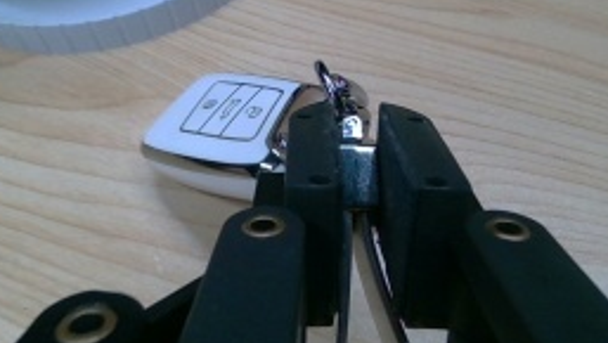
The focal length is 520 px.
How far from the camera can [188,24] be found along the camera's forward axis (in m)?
0.207

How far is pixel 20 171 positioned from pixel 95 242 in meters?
0.041

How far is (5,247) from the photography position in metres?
0.163

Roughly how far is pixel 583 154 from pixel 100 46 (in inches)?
7.16

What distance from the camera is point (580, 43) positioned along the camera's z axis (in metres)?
0.195

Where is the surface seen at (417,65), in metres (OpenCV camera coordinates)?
(0.043, -0.041, 0.192)

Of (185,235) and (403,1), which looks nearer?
(185,235)

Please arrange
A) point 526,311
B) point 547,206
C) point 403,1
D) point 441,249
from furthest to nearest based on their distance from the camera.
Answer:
point 403,1, point 547,206, point 441,249, point 526,311

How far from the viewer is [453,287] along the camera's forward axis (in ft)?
0.264

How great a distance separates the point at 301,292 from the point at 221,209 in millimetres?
105

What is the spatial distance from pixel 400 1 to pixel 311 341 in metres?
0.143

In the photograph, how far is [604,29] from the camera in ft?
0.649

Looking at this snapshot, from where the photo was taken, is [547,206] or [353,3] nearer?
[547,206]

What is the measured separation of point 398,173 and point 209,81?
101 mm

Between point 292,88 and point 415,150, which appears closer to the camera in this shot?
point 415,150

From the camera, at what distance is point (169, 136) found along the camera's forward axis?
6.33 inches

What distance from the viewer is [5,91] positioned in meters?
0.195

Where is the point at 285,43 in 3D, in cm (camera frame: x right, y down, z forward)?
(-0.7, -5.1, 20.1)

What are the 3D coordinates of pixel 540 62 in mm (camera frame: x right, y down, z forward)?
(90, -41, 191)

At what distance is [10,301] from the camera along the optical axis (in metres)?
0.155

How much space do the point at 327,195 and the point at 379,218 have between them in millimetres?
21

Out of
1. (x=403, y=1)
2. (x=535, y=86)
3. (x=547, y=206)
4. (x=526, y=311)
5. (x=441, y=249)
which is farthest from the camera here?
(x=403, y=1)

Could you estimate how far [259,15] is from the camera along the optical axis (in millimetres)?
209
